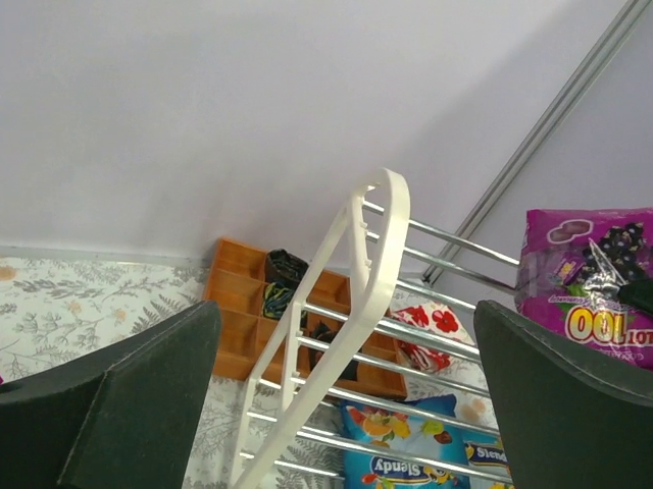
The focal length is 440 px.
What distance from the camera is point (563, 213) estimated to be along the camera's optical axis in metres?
0.41

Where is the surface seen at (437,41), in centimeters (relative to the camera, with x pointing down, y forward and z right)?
(-33.0, 70.1, 18.0)

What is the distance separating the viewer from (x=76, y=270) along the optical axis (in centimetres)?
68.7

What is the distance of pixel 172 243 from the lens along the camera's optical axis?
0.79 m

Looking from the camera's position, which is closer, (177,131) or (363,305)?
(363,305)

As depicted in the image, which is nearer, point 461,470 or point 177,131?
point 461,470

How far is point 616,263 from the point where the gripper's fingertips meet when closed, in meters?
0.32

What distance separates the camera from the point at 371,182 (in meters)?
0.39

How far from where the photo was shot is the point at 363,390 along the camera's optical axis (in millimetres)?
677

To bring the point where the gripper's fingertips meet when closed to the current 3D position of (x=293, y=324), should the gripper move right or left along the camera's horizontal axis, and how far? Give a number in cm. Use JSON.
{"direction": "left", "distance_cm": 4.5}

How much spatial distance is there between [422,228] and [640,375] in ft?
1.31

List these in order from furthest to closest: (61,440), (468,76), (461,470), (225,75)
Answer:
(468,76) > (225,75) > (461,470) > (61,440)

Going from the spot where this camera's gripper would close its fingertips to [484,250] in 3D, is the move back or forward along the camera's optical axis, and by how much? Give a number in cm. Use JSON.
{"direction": "forward", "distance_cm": 34.9}

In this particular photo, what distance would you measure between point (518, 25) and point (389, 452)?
719mm

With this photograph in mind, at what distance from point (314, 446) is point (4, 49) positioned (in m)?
0.62

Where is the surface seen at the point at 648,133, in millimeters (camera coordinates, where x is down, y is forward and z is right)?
(-199, 743, 577)

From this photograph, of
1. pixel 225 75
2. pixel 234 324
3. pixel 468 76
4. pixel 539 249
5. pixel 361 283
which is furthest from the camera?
pixel 468 76

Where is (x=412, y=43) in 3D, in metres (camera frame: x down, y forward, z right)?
(-0.320, 0.689, 0.138)

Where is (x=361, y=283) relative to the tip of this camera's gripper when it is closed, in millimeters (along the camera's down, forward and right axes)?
(10, 193, 20)

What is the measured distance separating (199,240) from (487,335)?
72.7 cm

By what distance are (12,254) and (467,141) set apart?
0.80m

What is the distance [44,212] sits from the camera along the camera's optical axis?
0.67m

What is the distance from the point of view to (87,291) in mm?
664

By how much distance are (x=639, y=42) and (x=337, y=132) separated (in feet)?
1.93

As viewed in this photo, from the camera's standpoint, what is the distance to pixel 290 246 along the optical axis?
896 millimetres

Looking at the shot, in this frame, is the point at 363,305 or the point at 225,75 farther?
the point at 225,75

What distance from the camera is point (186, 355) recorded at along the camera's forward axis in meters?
0.12
